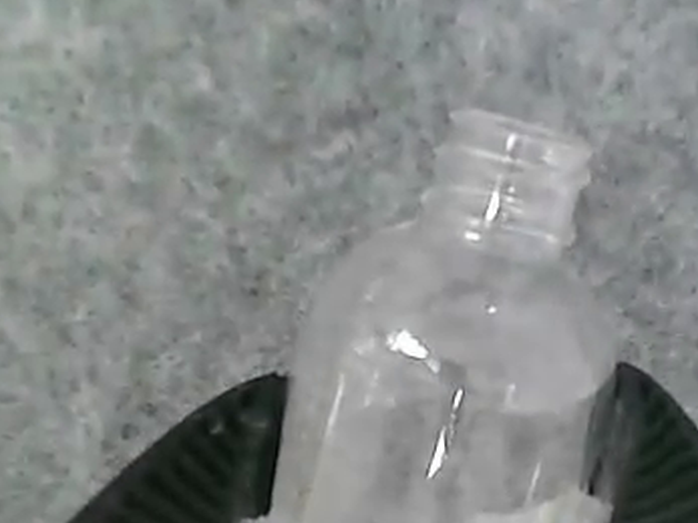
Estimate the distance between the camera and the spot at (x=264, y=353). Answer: 6.0 inches
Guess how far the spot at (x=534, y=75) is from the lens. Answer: 5.8 inches
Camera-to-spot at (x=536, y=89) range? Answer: 5.8 inches
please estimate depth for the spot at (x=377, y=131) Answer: 5.7 inches
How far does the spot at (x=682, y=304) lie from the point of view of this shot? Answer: 6.5 inches
